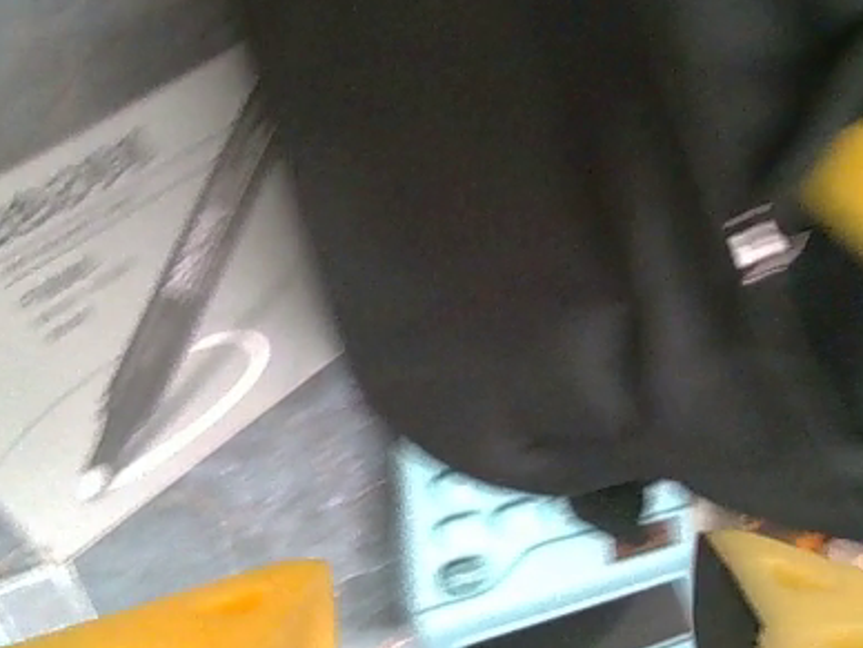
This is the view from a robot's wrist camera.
**If the gripper sweeps from the far right of the camera view to the far left, does it pass the grey card located at (45,321) after or before passing its current position?**
After

**Someone faces the lens and wants the teal calculator located at (534,611). Starting from the grey card located at (45,321), which way should they reach, their right or left?**
Left

